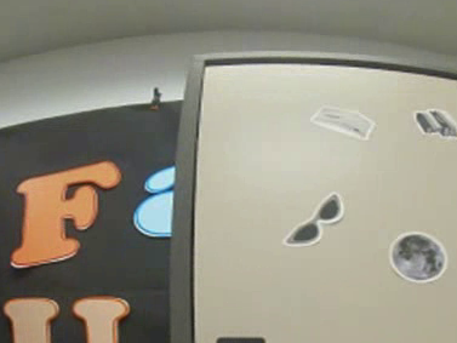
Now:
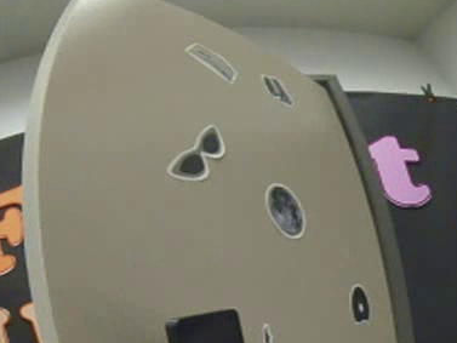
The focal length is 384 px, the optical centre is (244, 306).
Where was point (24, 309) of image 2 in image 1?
[79, 306]
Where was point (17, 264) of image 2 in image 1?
[81, 251]
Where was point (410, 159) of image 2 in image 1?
out of view
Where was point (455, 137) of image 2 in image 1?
out of view
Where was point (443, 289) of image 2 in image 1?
out of view
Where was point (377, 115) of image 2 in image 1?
out of view
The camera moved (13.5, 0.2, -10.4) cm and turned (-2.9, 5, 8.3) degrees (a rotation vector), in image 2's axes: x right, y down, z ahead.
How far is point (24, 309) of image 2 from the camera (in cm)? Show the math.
In image 1: (79, 306)
Lens distortion: too large to triangulate
Depth by eye ≈ 94.3 cm
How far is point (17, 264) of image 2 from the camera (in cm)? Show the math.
In image 1: (81, 251)
Lens distortion: too large to triangulate
Depth by eye ≈ 94.3 cm
